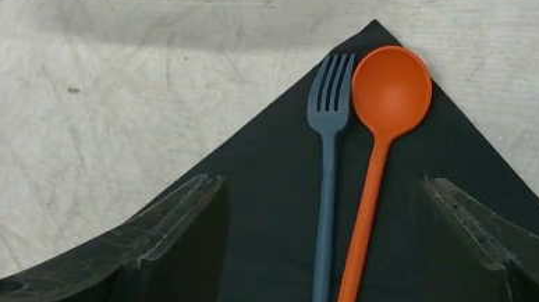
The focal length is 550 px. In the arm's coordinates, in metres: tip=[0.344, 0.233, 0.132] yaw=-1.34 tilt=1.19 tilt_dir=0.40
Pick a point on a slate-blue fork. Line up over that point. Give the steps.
Slate-blue fork: at (330, 89)
Going straight down, the gripper lands at: (418, 221)
Offset right in the image: about -0.039 m
Offset up in the image: about 0.069 m
Image right, in the arm's axes = (cos(yaw), sin(yaw)) = (cos(-1.34), sin(-1.34)) = (0.229, -0.973)
Image up, in the arm's axes = (-sin(yaw), cos(yaw)) = (0.973, 0.229)
Move = offset right * image right + offset up * image up = -0.039 * (0.229, -0.973) + 0.069 * (0.973, 0.229) = (0.058, 0.054) m
Goal = tip + move = (0.344, 0.233) + (0.058, 0.054) = (0.402, 0.287) m
Length of the move = sqrt(0.058^2 + 0.054^2) = 0.079 m
Lined up already (within 0.02 m)? 0.079 >= 0.02, so no
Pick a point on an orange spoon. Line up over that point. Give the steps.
Orange spoon: at (393, 82)
Going straight down, the gripper lands at: (418, 221)
Offset right in the image: about -0.007 m
Offset up in the image: about 0.068 m
Image right, in the arm's axes = (cos(yaw), sin(yaw)) = (cos(-1.34), sin(-1.34)) = (0.229, -0.973)
Image up, in the arm's axes = (-sin(yaw), cos(yaw)) = (0.973, 0.229)
Move = offset right * image right + offset up * image up = -0.007 * (0.229, -0.973) + 0.068 * (0.973, 0.229) = (0.065, 0.022) m
Goal = tip + move = (0.344, 0.233) + (0.065, 0.022) = (0.409, 0.255) m
Length of the move = sqrt(0.065^2 + 0.022^2) = 0.069 m
Lined up already (within 0.02 m)? 0.069 >= 0.02, so no
